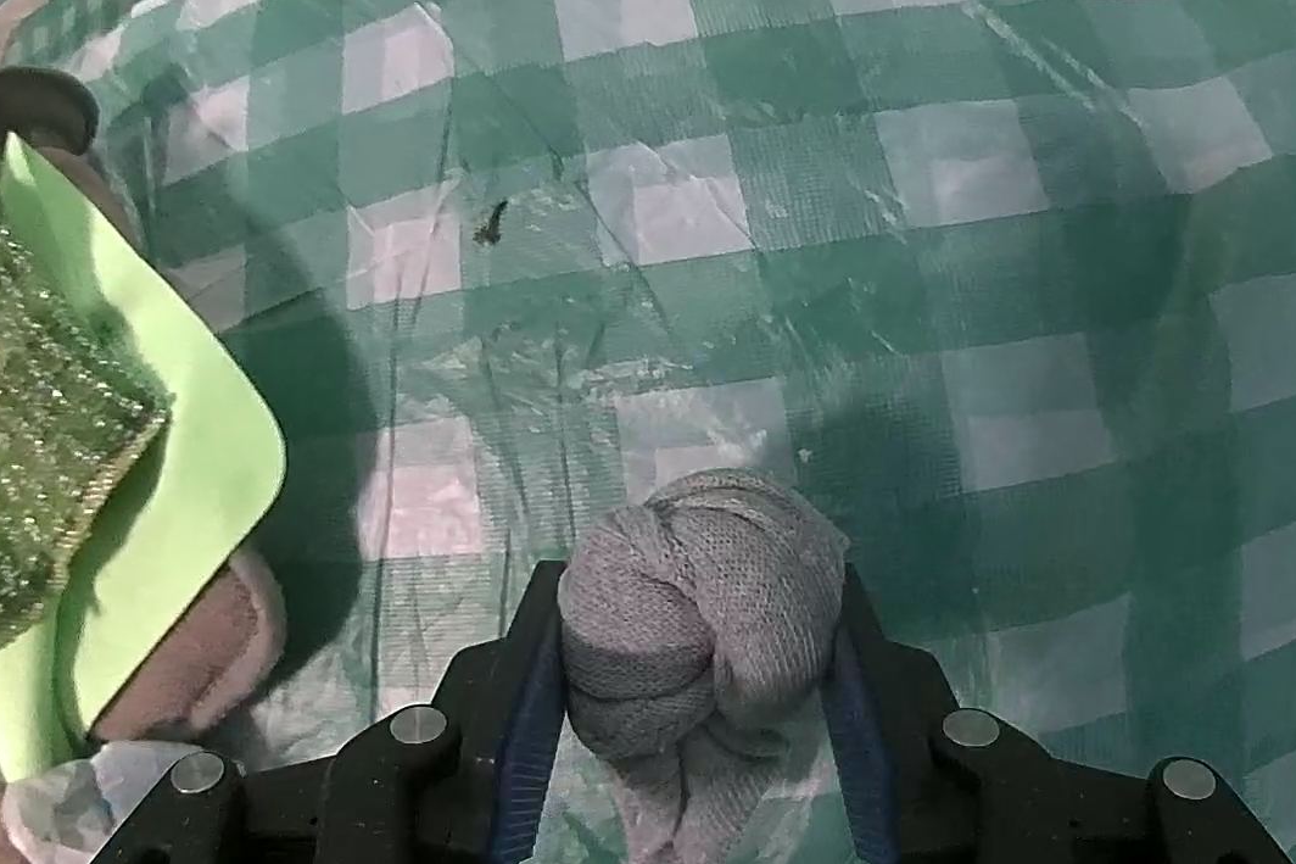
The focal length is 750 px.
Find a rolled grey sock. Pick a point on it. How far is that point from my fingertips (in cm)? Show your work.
Where the fingertips would meet: pixel (702, 605), depth ≈ 12.9 cm
Rolled grey sock: pixel (703, 607), depth ≈ 10.6 cm
Ahead = object depth - fingertip depth = 10.6 - 12.9 = -2.3 cm
Right of the fingertips ≈ 0.0 cm
Down from the fingertips ≈ -0.6 cm
Total distance = √(ahead² + right² + down²) = √((-2.3)² + 0.0² + (-0.6)²) = 2.4 cm
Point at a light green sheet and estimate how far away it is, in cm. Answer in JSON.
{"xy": [205, 439], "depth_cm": 13.8}
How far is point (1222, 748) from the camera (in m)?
0.133
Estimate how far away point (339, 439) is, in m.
0.166
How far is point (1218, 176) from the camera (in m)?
0.149
